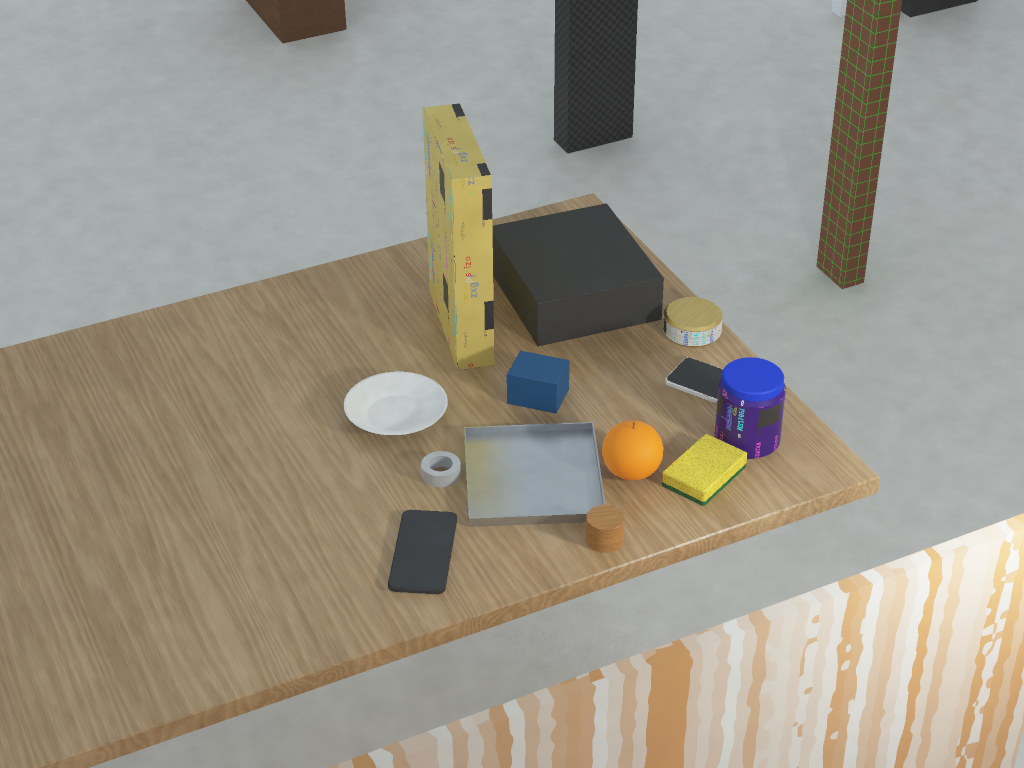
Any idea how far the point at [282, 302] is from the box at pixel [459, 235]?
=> ~0.39 m.
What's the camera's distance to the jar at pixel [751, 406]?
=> ~2.33 m.
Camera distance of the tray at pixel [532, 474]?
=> ~2.36 m.
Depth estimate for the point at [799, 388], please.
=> ~3.88 m.
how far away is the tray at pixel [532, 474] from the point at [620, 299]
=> ~0.36 m.
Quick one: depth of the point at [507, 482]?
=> ~2.35 m.
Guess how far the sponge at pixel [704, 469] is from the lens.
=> ~2.33 m.
